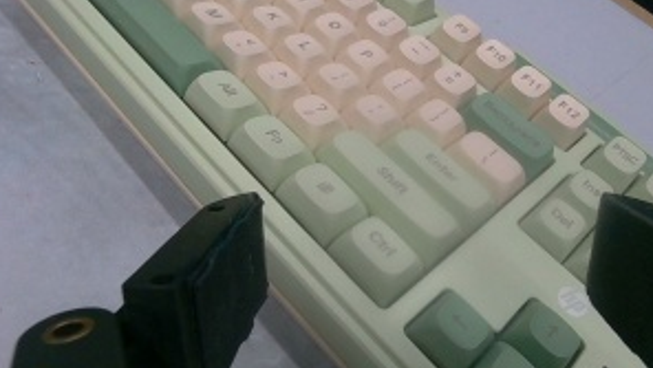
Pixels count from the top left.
how far is the keyboard at <316, 93> from the Ctrl key at <382, 263> in real life
Round it.
Close to 3 inches.
What's the z-distance of the keyboard from the camera? Round it.
Looks like 7 inches.
